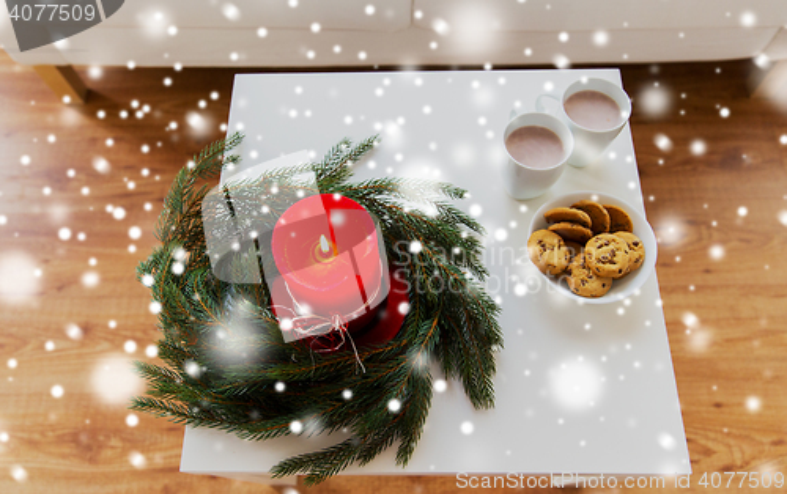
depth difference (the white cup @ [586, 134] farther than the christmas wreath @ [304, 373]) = 128 millimeters
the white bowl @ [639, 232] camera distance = 807 millimeters
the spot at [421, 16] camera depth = 1192 millimeters
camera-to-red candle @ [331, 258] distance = 628 millimeters
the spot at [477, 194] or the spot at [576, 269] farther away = the spot at [477, 194]
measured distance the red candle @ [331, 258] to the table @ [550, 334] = 351 millimeters
